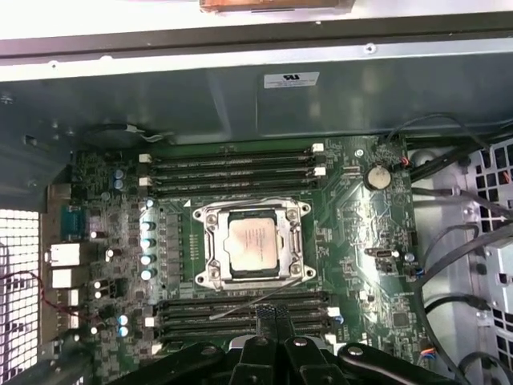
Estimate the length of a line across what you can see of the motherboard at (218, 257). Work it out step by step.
True size ≈ 28.4 cm
Opposite edges: (88, 266), (416, 244)
Apparent size = √((416 − 88)² + (266 − 244)²) = 329 px
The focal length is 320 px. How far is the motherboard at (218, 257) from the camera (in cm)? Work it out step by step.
Depth = focal length × true size ÷ apparent size = 320 × 28.4 ÷ 329 = 27.6 cm
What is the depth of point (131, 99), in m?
0.178
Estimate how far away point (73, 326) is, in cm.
25.4
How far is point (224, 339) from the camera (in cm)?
26.4
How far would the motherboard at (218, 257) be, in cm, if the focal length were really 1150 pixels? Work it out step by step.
Depth = focal length × true size ÷ apparent size = 1150 × 28.4 ÷ 329 = 99.3 cm
